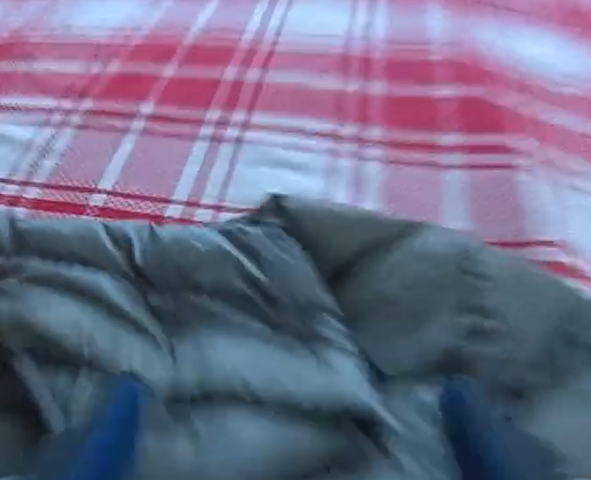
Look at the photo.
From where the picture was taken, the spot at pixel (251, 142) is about 24.9 cm away.
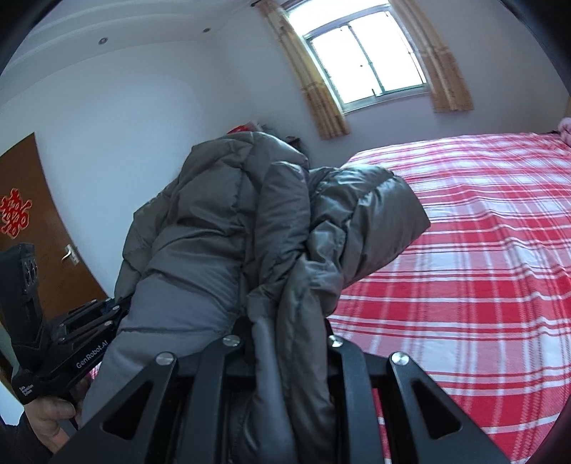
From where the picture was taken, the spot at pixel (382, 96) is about 151.1 cm away.
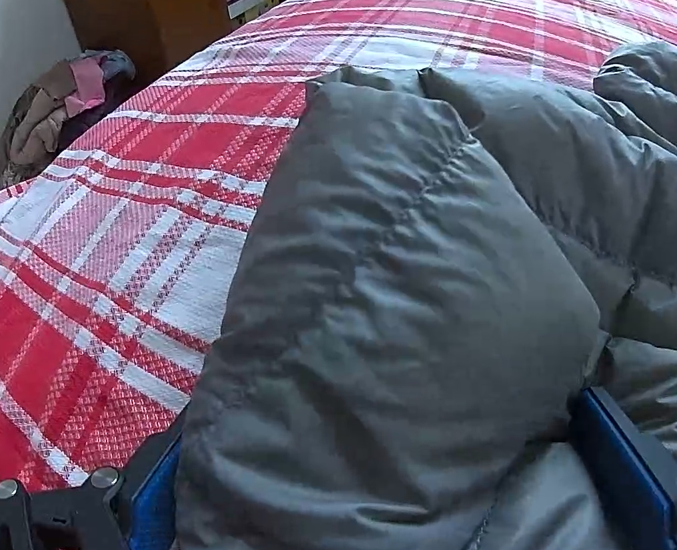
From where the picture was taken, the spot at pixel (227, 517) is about 6.5 cm away.
